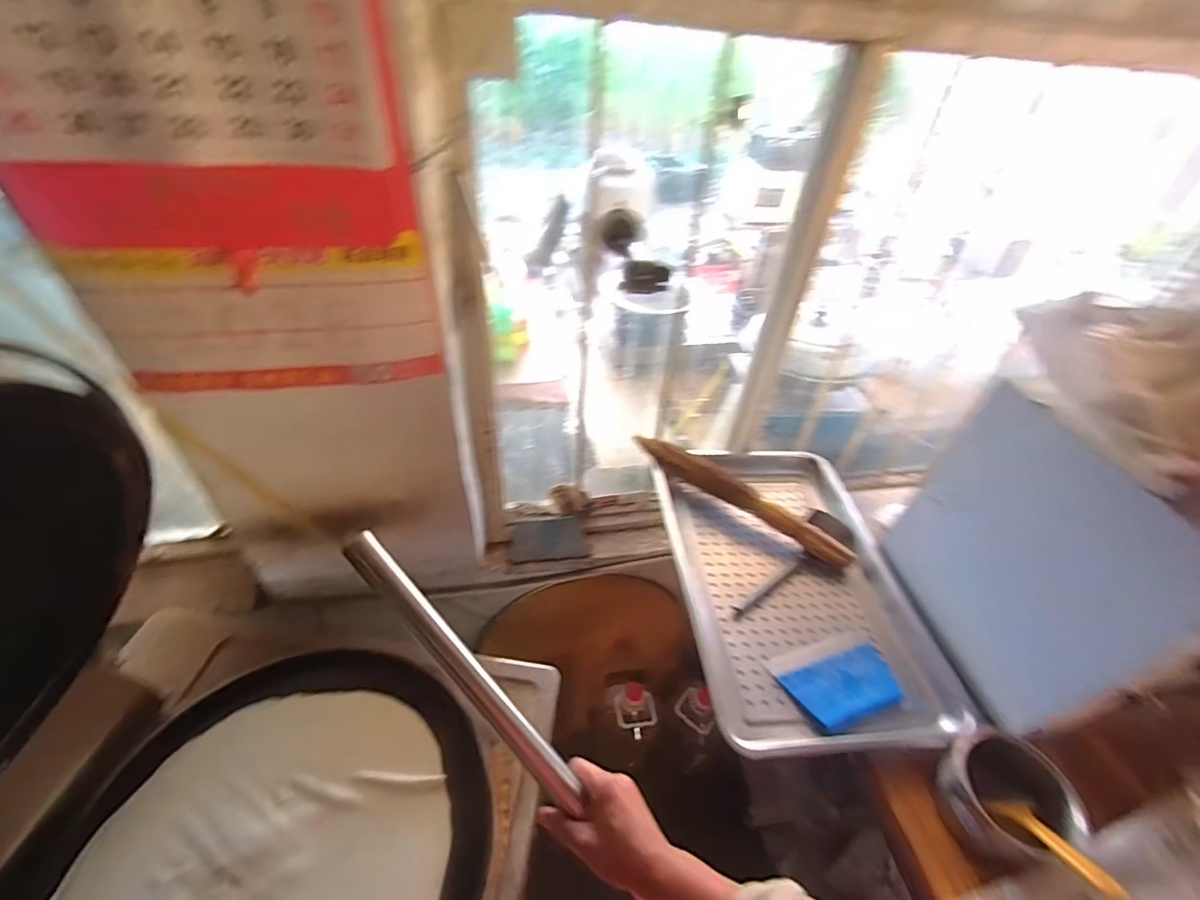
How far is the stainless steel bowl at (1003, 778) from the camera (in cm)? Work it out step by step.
Opposite edges: (938, 796), (1079, 796)
Real span: about 18.1 cm
Span in pixels = 1079 - 938 = 141 px
Focal length: about 510 px
Depth = focal length * real span / span in pixels = 510 * 18.1 / 141 = 65.5 cm
